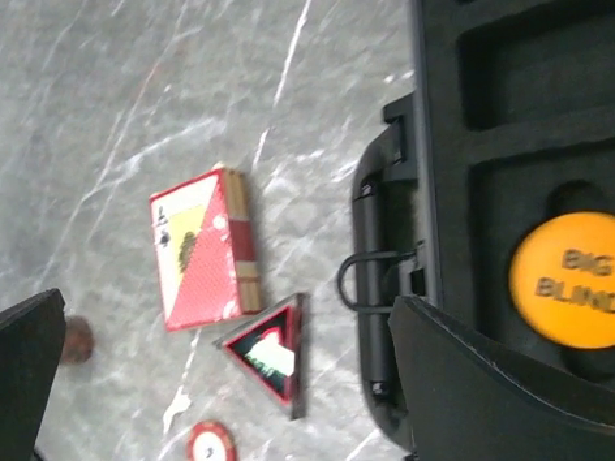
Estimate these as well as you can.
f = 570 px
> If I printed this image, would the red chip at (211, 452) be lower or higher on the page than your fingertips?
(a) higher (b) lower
b
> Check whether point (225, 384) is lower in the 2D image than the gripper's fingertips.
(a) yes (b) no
a
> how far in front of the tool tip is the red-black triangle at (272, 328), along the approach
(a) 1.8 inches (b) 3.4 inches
b
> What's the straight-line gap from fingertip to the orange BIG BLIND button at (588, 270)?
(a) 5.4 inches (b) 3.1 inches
a
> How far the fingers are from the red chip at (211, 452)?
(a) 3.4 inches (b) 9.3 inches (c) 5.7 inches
b
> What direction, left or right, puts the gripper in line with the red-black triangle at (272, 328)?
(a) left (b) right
b
